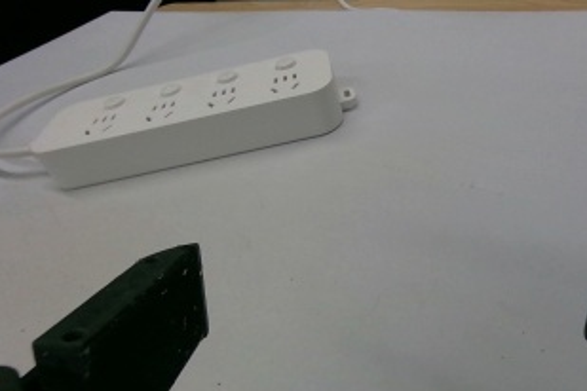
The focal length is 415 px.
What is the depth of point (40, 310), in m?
0.20
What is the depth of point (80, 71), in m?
0.46
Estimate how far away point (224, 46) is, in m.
0.42
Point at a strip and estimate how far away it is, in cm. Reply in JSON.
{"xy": [190, 114], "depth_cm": 25.8}
